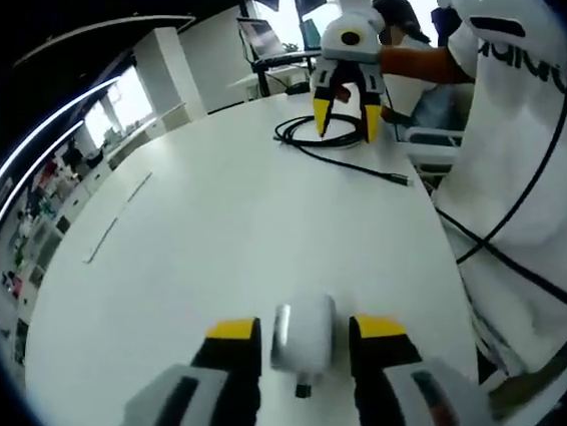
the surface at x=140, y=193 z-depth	42.1 cm.
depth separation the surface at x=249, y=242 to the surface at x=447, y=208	4.4 cm.
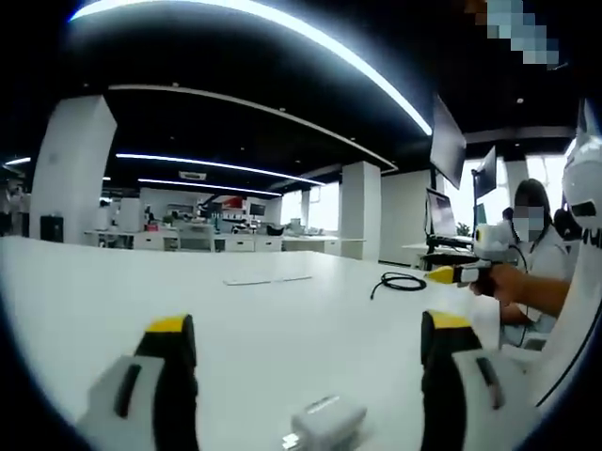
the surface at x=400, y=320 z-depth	31.1 cm.
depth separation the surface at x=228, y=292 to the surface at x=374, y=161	443.6 cm.
